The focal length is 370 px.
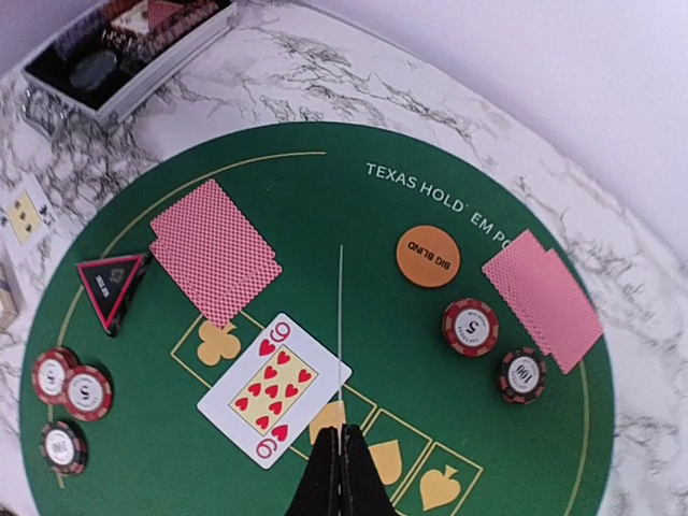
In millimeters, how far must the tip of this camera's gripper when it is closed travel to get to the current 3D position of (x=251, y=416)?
149

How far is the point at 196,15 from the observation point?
1.063ft

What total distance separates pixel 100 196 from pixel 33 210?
80mm

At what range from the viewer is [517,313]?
258 millimetres

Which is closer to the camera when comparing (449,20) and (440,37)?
(449,20)

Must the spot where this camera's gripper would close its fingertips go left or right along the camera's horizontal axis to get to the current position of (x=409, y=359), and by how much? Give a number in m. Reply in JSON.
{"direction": "right", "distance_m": 0.049}

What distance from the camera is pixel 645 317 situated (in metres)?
0.27

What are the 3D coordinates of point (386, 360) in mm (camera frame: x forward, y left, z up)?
(241, -34, -71)

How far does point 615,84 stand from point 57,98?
54.5 centimetres

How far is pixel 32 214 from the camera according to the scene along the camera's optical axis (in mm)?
266

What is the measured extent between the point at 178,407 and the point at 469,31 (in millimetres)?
425

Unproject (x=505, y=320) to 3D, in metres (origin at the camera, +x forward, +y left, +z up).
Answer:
(0.256, -0.128, -0.049)

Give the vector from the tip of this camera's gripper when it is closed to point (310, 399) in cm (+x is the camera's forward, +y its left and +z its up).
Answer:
(13.5, 1.7, -4.1)

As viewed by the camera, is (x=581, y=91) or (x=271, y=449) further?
(x=581, y=91)

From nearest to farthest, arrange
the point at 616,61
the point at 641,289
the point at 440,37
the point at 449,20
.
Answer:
the point at 616,61 < the point at 641,289 < the point at 449,20 < the point at 440,37

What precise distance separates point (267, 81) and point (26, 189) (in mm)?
269

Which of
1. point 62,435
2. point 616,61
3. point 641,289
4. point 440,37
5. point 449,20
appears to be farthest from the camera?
point 440,37

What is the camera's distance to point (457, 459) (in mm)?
217

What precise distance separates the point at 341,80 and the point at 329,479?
1.153ft

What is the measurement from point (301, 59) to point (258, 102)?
0.08 meters

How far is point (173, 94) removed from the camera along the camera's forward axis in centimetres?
32.4

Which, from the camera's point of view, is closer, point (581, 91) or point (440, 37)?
point (581, 91)

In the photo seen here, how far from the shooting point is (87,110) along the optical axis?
0.28 m

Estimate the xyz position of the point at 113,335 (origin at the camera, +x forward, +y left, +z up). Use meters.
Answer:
(0.231, 0.160, -0.058)

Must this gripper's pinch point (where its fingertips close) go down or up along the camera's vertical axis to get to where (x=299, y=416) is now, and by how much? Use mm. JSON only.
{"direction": "down", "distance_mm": 52}

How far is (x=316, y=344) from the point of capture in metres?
0.24

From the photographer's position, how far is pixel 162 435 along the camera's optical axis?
0.21 meters
